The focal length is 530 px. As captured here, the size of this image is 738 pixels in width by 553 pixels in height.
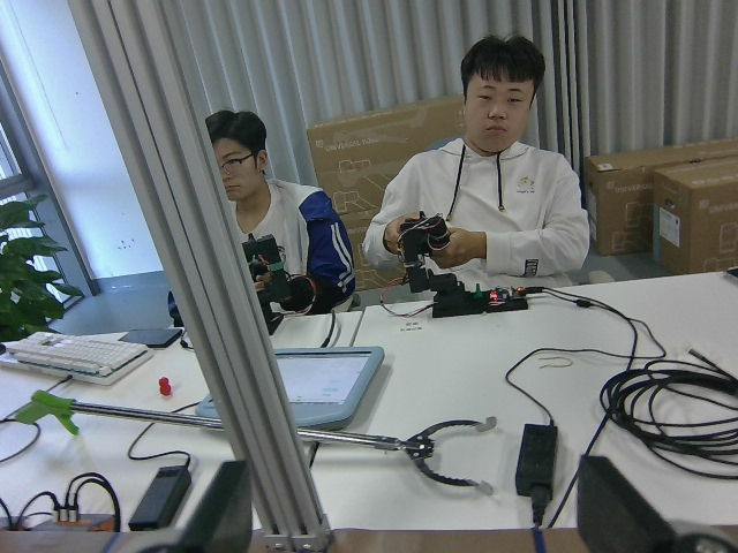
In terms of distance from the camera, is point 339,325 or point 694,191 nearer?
point 339,325

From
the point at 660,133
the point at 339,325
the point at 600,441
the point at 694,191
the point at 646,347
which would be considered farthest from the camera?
the point at 660,133

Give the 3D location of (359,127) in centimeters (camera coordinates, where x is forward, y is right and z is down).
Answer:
(272.5, -8.4, -74.6)

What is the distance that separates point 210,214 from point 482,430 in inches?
21.12

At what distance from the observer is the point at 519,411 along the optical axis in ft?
2.646

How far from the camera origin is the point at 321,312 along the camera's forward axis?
1475 mm

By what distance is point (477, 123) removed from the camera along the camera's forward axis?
1.400 metres

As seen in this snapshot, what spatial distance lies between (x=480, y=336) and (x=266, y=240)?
0.512 m

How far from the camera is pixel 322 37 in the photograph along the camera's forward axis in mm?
2997

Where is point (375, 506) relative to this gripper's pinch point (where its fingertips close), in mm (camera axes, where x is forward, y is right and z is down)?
(532, -11, 243)

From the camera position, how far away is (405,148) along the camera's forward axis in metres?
2.749

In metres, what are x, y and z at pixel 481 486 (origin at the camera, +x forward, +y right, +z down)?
(0.681, 0.135, 0.274)

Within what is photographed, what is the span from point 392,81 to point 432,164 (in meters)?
1.699

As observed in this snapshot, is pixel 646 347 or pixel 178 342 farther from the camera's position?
pixel 178 342

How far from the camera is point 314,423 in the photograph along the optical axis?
820 mm

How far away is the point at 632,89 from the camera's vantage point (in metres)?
2.807

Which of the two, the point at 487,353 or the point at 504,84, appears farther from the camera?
the point at 504,84

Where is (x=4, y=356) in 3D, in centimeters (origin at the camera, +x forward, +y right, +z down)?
(131.1, -91.8, 20.7)

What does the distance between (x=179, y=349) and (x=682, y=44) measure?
9.358 ft

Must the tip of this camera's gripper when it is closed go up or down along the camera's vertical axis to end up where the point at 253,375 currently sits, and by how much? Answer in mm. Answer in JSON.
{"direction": "down", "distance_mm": 31}

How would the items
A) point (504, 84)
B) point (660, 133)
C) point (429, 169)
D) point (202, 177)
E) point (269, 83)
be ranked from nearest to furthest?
point (202, 177) < point (504, 84) < point (429, 169) < point (660, 133) < point (269, 83)

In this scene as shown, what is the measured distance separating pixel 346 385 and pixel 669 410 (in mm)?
485

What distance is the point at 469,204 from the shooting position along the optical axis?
1.414 metres

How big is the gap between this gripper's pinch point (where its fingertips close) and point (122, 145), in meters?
0.355

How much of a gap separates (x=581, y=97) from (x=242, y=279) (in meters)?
2.847

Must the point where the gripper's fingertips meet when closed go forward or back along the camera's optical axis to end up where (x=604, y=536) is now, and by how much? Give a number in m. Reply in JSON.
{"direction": "back", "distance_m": 0.031}

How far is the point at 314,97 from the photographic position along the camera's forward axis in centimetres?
311.5
